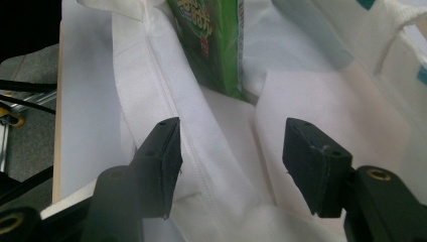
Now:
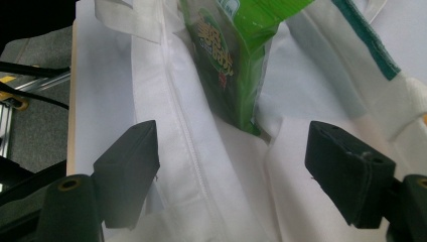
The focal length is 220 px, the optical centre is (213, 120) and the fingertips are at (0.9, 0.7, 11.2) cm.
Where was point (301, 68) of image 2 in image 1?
[285, 33]
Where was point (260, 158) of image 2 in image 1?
[248, 122]
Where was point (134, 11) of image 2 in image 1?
out of view
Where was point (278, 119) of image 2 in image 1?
[262, 75]
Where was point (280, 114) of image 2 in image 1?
[264, 69]
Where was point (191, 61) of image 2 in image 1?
[174, 35]
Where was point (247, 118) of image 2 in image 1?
[232, 85]
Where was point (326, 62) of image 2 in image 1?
[308, 19]
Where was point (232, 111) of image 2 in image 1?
[216, 78]
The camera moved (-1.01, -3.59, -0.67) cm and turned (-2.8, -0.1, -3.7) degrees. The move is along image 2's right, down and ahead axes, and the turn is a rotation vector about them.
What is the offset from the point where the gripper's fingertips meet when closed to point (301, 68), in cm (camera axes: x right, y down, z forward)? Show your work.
Match in image 1: (285, 33)
Lens distortion: small
Without the rotation = (285, 33) rotated by (2.8, 0.1, 3.7) degrees = (293, 25)
Parallax in y = 25 - 68 = -43 px
Pixels from centre = 25 - 120 = -95 px
Depth = (focal length · move down - pixels from centre · move ahead) / parallax = (220 · (-3.59) - (-95) · (-0.67)) / (-43) = (-789.8 - 63.65) / (-43) = -853.45 / (-43) = 19.8 cm
Right of the camera ≈ 8.1 cm
Down from the camera ≈ -4.8 cm
Offset = (right, down, depth) - fingertips = (8.1, -4.8, 19.8) - (0.9, 0.7, 11.2) = (7.2, -5.5, 8.6) cm
Is that point where the fingertips would close? no
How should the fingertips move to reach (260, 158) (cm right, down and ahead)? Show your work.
Match in image 1: (248, 122)
Lens distortion: small
Without the rotation = (248, 122) rotated by (2.8, 0.1, 3.7) degrees = (249, 114)
Parallax in y = 114 - 158 = -44 px
Pixels from centre = 114 - 120 = -6 px
Depth = (focal length · move down - pixels from centre · move ahead) / parallax = (220 · (-3.59) - (-6) · (-0.67)) / (-44) = (-789.8 - 4.02) / (-44) = -793.82 / (-44) = 18.0 cm
Right of the camera = (x - centre x) · depth / focal length = (260 - 213) · 18.0 / 220 = 3.8 cm
Down from the camera = (y - centre y) · depth / focal length = (158 - 120) · 18.0 / 220 = 3.1 cm
Offset = (right, down, depth) - fingertips = (3.8, 3.1, 18.0) - (0.9, 0.7, 11.2) = (2.9, 2.4, 6.8) cm
Is that point where the fingertips would close? no
